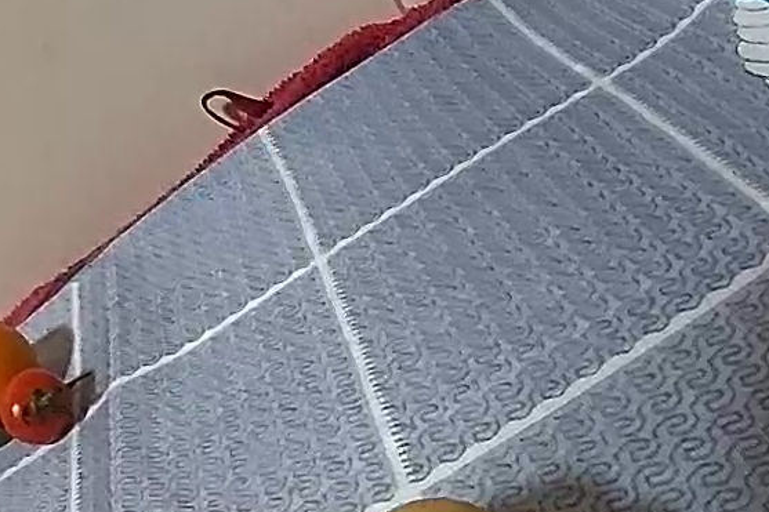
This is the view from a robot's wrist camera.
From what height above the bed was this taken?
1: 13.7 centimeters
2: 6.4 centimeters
1
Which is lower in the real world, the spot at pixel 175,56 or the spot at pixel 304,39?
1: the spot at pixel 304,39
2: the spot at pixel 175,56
1
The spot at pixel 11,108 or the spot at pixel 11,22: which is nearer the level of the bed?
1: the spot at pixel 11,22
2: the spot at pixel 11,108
2
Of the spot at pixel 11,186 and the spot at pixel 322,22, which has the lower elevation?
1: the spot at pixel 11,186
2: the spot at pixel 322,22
2
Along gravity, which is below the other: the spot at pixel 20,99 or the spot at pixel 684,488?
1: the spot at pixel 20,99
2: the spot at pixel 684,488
2
